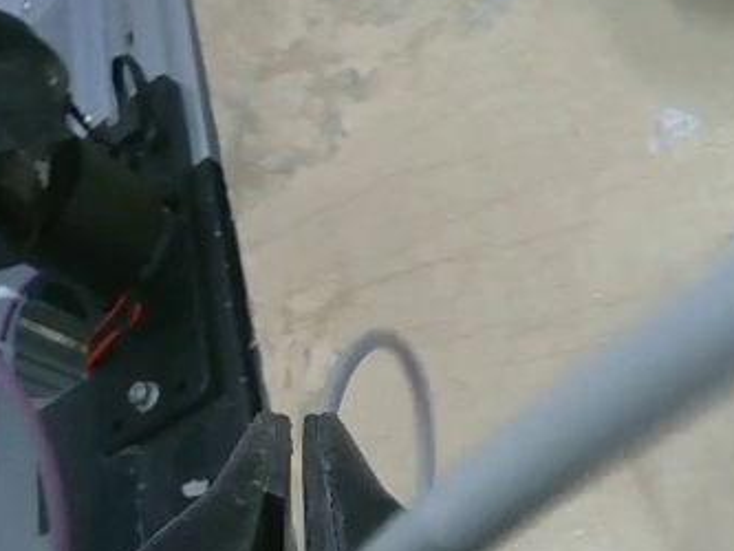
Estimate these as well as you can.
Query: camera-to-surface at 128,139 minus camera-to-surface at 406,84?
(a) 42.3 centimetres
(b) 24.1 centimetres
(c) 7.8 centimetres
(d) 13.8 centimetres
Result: (c) 7.8 centimetres
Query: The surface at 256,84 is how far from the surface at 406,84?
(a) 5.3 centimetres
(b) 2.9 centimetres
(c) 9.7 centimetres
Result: (c) 9.7 centimetres
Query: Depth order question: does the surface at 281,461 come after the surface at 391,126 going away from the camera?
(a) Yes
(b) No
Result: (b) No
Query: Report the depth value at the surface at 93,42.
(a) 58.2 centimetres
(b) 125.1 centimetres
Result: (a) 58.2 centimetres
